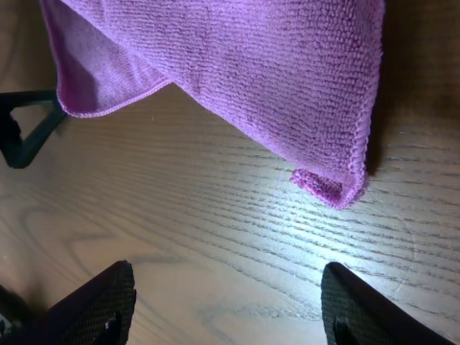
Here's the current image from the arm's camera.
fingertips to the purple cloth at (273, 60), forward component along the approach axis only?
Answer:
around 69 millimetres
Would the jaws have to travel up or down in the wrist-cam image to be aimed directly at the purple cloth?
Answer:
up
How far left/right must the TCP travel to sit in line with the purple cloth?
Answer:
right 20 millimetres
